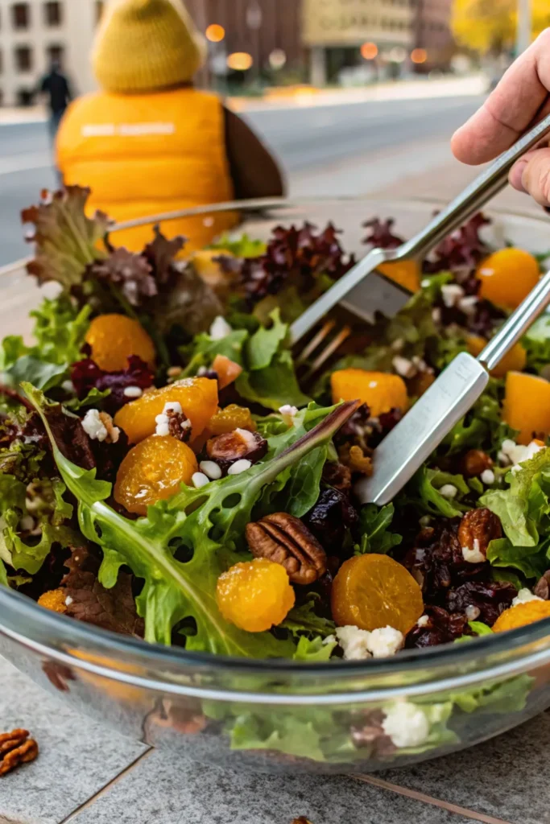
Between the mandarin orange segment at (156,401) and the crumbled feta cheese at (369,642), which is nearer the lens?

the crumbled feta cheese

Quick question, how long is the crumbled feta cheese at (369,642)? (in cm) Roughly is fine.

2 cm

distance the green lettuce leaf at (193,533) and the crumbled feta cheese at (369,642)
(in cm) Roughly is fine.

7 cm

What would you say the width of the mandarin orange segment at (156,401) is? (in cm) Roughly is fine.

2 cm

Depth to the green lettuce leaf at (193,533), please. (in cm) Roughly is fine.

46 cm

Check the length of the pecan half at (287,546). (in cm) Roughly is fine.

3 cm

How wide do my fingers need to spread to hold the green lettuce leaf at (193,533)? (in cm) Roughly is fine.

5 cm

